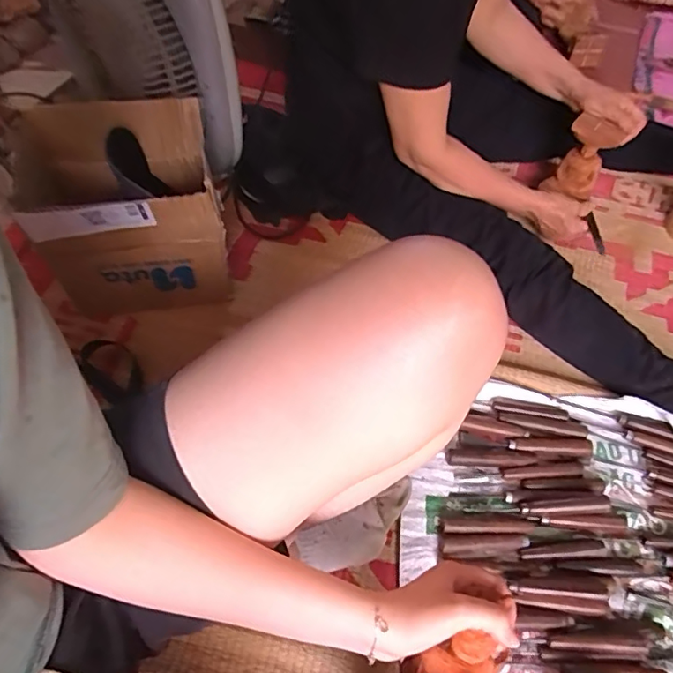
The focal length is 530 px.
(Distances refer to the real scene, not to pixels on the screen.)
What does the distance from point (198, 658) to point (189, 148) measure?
0.67 m

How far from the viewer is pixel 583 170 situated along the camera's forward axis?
3.141 ft

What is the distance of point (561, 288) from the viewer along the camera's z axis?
797mm

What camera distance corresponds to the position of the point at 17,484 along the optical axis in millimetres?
278

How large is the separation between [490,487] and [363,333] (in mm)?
440

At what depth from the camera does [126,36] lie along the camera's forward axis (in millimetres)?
800

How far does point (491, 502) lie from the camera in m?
0.66

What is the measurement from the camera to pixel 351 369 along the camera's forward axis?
0.33m

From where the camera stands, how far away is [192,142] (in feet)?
2.60

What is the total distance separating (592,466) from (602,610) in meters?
0.19

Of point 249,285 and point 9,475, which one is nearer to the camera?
point 9,475

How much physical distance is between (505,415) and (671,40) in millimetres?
1332

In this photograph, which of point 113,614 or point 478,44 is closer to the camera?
point 113,614

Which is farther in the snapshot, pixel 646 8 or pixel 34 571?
pixel 646 8

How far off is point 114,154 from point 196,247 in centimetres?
14.2

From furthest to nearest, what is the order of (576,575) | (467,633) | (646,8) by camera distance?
(646,8)
(576,575)
(467,633)

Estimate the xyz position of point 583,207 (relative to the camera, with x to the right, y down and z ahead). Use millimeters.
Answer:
(421, -215, 912)

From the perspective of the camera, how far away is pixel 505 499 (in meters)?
0.66

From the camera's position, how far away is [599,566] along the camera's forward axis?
610mm

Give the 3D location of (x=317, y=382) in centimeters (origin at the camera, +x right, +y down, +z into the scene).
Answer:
(-1.2, 3.0, 33.5)

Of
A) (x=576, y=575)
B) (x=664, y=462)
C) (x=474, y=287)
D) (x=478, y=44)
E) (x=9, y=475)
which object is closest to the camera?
(x=9, y=475)

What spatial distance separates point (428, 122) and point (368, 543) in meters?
0.57

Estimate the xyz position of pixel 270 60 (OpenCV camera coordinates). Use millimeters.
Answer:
(-136, -569, 1162)
